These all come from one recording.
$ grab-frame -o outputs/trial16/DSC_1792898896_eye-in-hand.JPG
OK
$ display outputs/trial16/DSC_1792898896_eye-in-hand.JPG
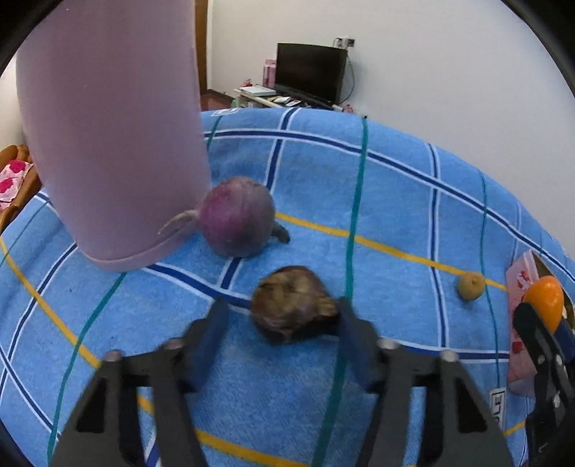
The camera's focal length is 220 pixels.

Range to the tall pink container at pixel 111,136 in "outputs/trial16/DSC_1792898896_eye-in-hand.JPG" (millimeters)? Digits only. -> 73
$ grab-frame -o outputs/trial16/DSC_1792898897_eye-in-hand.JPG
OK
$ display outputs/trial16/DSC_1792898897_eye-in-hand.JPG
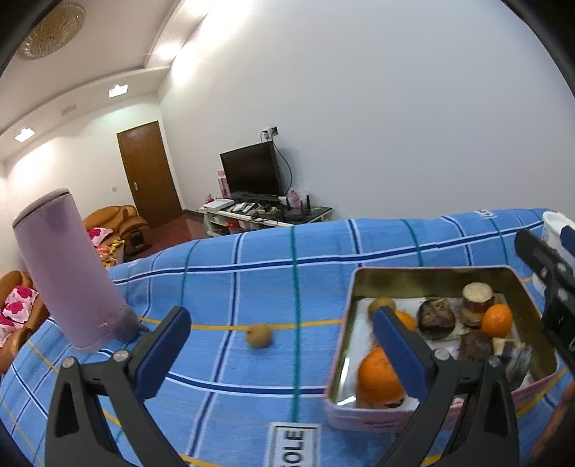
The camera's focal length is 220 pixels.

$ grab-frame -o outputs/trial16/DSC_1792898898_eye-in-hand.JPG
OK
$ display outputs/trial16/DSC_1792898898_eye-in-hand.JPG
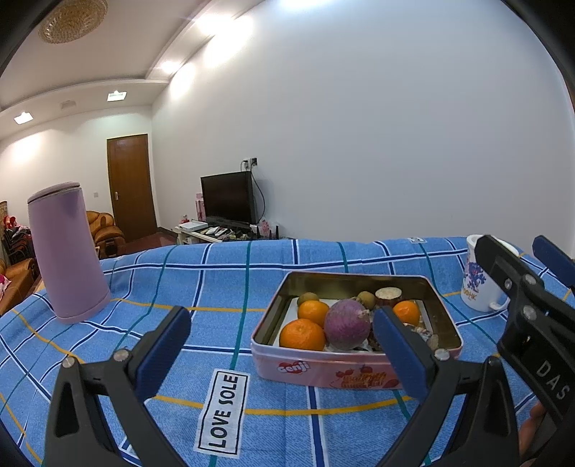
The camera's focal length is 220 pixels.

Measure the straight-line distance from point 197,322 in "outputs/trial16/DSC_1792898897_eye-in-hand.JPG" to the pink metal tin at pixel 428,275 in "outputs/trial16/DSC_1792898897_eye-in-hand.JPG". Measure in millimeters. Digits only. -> 276
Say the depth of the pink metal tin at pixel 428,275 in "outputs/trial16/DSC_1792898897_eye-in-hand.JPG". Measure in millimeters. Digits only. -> 192
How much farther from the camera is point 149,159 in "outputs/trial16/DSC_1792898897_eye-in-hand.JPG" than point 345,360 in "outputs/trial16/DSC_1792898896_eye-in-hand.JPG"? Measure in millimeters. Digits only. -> 3389
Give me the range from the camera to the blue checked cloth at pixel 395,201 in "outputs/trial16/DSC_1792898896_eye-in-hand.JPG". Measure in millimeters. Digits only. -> 169
